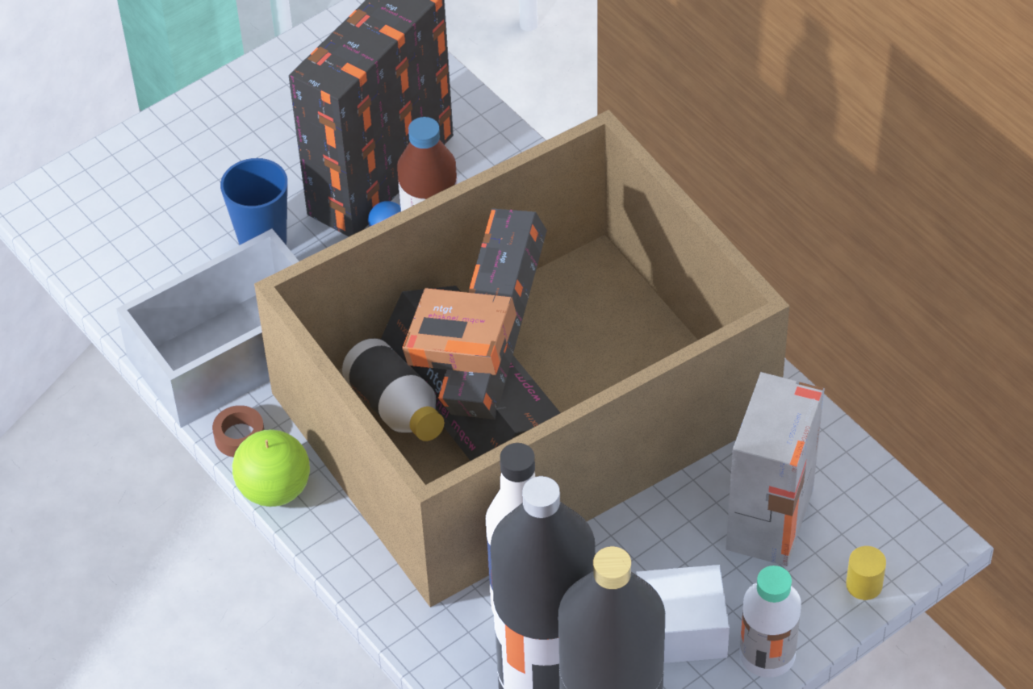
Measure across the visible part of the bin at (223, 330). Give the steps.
Actual size ≈ 13.2 cm
Edge pixels: (192, 270), (253, 388)
Apparent size = √((253 − 192)² + (388 − 270)²) = 133 px
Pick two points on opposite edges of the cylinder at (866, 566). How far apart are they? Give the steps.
Actual size ≈ 5.1 cm
Edge pixels: (862, 599), (869, 546)
Apparent size = √((869 − 862)² + (599 − 546)²) = 53 px
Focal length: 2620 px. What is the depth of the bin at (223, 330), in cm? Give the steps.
Depth = focal length × actual size ÷ apparent size = 2620 × 13.2 ÷ 133 = 260.0 cm
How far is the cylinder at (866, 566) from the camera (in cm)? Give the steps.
Depth = focal length × actual size ÷ apparent size = 2620 × 5.1 ÷ 53 = 252.1 cm
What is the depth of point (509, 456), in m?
2.246
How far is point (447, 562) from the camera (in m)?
2.389
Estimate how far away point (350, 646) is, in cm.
338.3
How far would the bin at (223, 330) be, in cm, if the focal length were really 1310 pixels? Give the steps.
Depth = focal length × actual size ÷ apparent size = 1310 × 13.2 ÷ 133 = 130.0 cm
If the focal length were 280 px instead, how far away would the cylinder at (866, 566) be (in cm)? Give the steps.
Depth = focal length × actual size ÷ apparent size = 280 × 5.1 ÷ 53 = 26.9 cm
